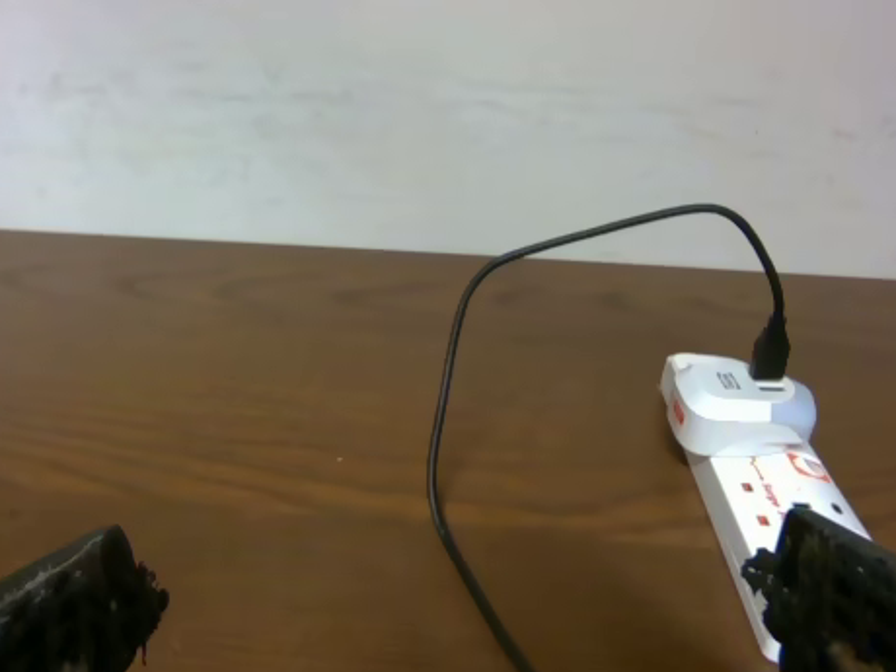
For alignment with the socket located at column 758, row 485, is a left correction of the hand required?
no
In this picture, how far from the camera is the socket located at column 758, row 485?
approx. 31 centimeters
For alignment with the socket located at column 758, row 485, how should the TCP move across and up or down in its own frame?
right 16 centimeters, down 12 centimeters
